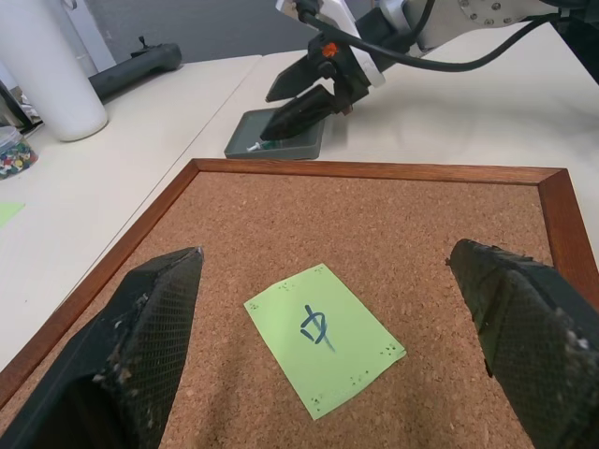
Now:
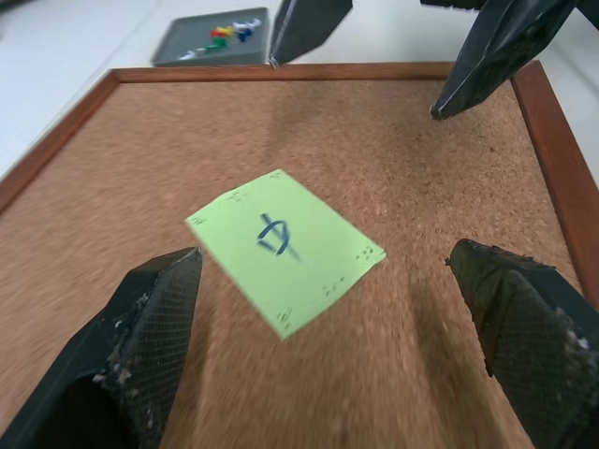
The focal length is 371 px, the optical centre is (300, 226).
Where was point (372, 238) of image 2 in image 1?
[395, 336]
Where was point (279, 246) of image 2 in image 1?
[317, 336]
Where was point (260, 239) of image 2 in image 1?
[302, 328]
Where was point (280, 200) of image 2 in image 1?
[321, 293]
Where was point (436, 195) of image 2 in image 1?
[456, 299]
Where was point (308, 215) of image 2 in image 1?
[343, 309]
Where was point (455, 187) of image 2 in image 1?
hidden
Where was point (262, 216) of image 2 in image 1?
[305, 307]
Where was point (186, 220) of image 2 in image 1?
[244, 304]
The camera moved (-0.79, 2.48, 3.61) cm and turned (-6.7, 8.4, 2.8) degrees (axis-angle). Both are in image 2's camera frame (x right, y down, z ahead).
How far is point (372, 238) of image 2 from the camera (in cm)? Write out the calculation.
In image 1: (395, 336)
Lens distortion: small
Without the rotation = (395, 336) rotated by (6.7, -8.4, -2.8) degrees = (341, 285)
Shift in y = 285 − 238 = 47 px
Pixels from centre = 285 − 226 = 59 px
Depth = (focal length × move down − pixels from centre × move ahead) ÷ shift = (371 × 2.48 − 59 × 3.61) ÷ 47 = (920.08 − 212.99) ÷ 47 = 707.09 ÷ 47 = 15.0 cm
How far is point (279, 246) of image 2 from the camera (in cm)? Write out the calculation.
In image 1: (317, 336)
Lens distortion: small
Without the rotation = (317, 336) rotated by (6.7, -8.4, -2.8) degrees = (267, 291)
Shift in y = 291 − 246 = 45 px
Pixels from centre = 291 − 226 = 65 px
Depth = (focal length × move down − pixels from centre × move ahead) ÷ shift = (371 × 2.48 − 65 × 3.61) ÷ 45 = (920.08 − 234.65) ÷ 45 = 685.43 ÷ 45 = 15.2 cm
